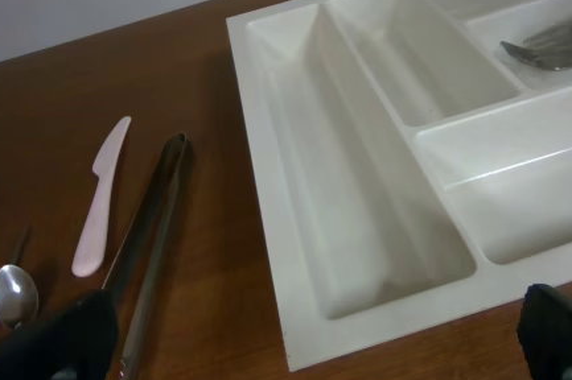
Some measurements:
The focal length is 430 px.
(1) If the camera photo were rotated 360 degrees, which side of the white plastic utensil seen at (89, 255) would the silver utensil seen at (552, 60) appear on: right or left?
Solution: Right.
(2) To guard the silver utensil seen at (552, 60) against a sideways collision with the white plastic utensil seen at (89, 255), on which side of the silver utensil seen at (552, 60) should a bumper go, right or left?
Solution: Left.
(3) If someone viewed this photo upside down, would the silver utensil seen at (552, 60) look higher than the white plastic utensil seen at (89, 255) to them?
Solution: No.
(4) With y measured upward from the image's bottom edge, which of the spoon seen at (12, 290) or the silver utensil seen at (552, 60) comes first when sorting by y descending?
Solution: The silver utensil.
